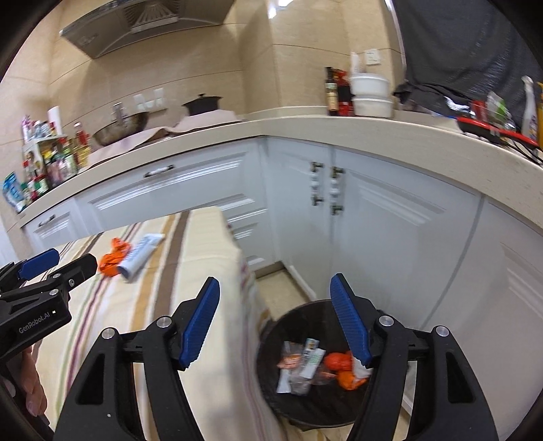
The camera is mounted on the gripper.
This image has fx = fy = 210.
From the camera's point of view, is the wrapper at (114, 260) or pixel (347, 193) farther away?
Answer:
pixel (347, 193)
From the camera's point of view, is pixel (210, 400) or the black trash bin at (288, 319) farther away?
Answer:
black trash bin at (288, 319)
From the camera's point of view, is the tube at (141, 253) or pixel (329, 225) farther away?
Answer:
pixel (329, 225)
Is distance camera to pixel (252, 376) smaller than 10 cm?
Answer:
No
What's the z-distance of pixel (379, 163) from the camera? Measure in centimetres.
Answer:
32.6
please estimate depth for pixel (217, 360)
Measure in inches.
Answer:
6.4
